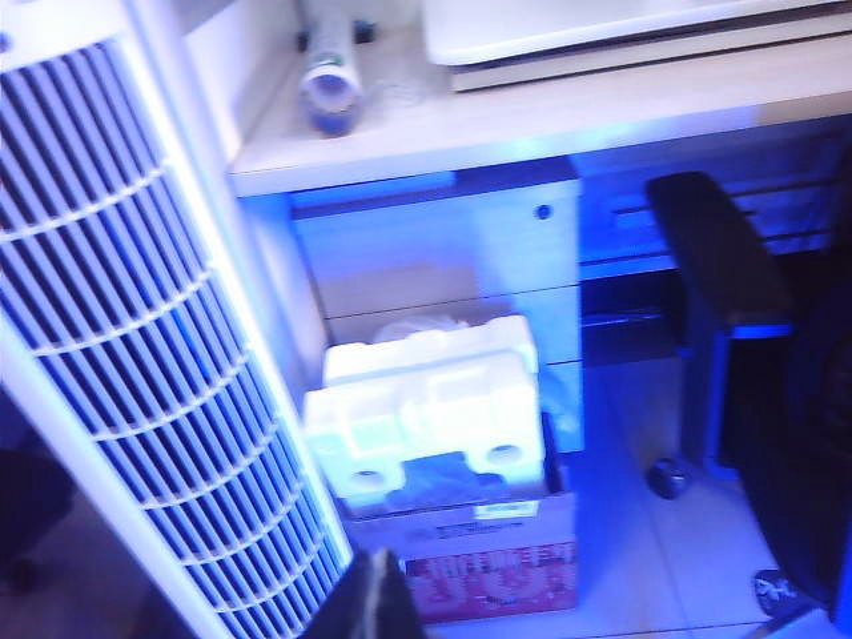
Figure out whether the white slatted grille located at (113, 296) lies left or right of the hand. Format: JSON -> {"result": "left"}
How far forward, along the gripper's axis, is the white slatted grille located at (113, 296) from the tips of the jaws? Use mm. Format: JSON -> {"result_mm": 230}
